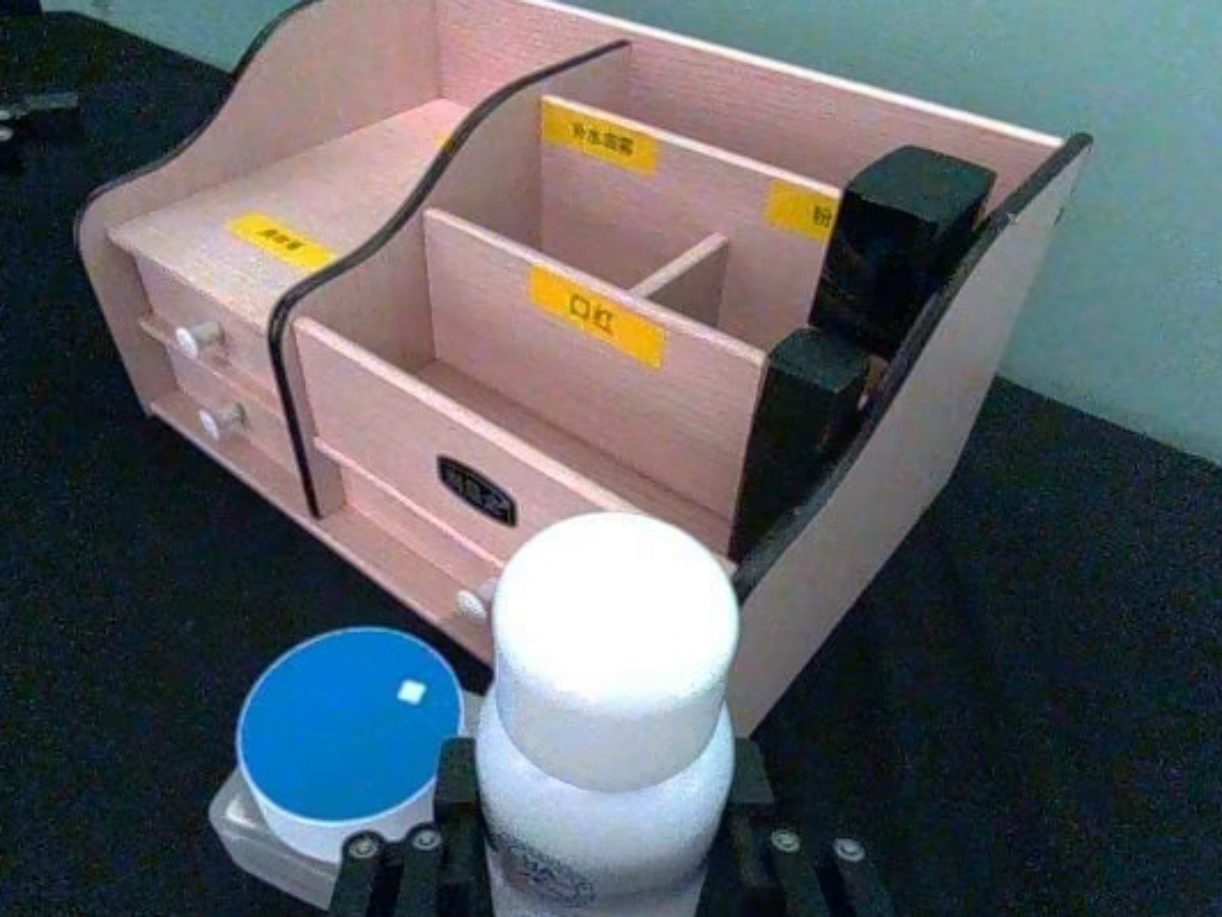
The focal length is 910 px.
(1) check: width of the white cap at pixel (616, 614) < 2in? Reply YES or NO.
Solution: YES
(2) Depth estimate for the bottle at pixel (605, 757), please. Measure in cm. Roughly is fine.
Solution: about 12cm
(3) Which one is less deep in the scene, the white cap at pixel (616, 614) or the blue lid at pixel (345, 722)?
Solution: the white cap
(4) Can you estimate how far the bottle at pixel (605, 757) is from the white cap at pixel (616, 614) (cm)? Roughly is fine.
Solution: about 2cm
